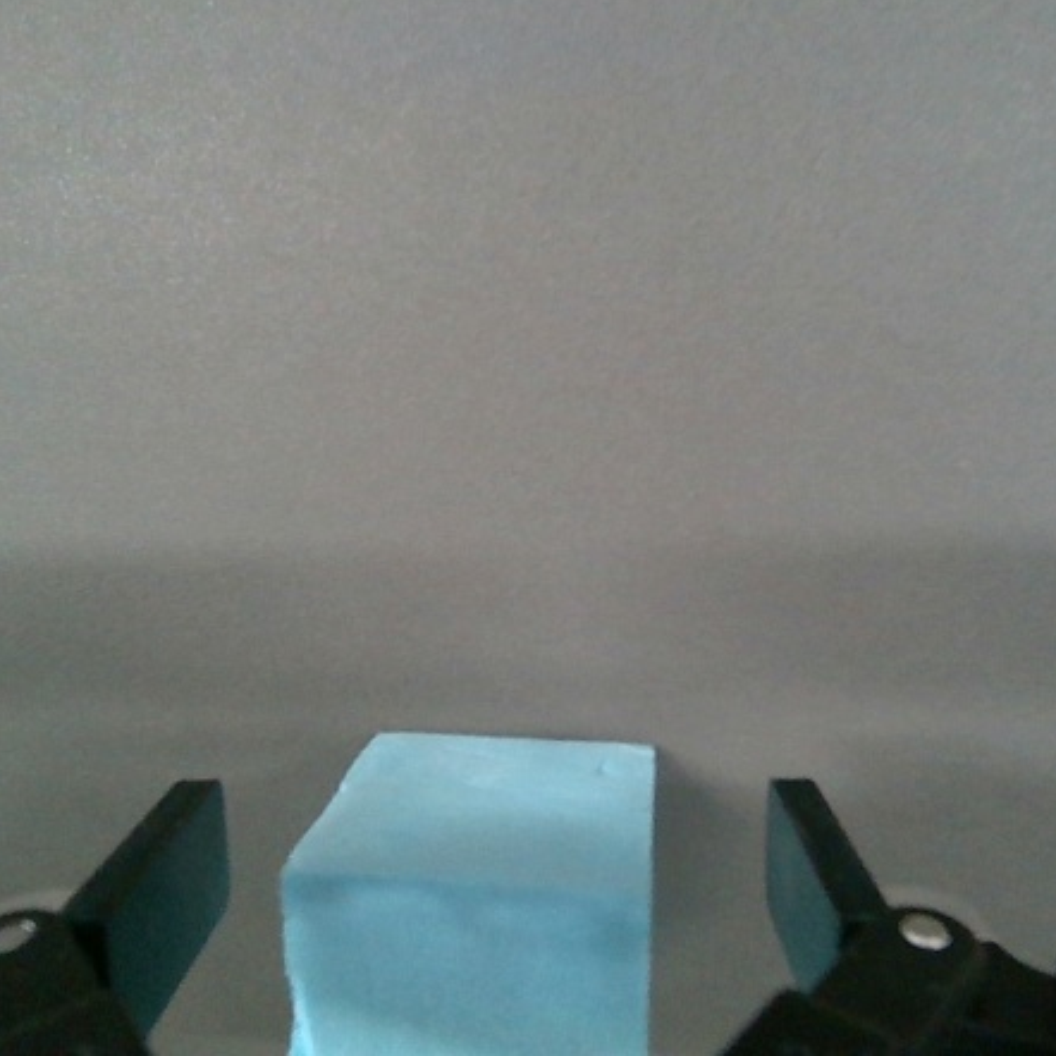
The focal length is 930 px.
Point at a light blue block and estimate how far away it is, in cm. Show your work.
Position in the image: (467, 889)
Endpoints: (283, 894), (651, 894)
Span in the image = 651 − 283 = 368 px
Real span ≈ 6.0 cm
Distance from the camera = focal length × real span ÷ span in the image = 930 × 6.0 ÷ 368 = 15.2 cm
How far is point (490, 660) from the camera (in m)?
0.202
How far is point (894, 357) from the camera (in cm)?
18.8
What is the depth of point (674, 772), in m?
0.202
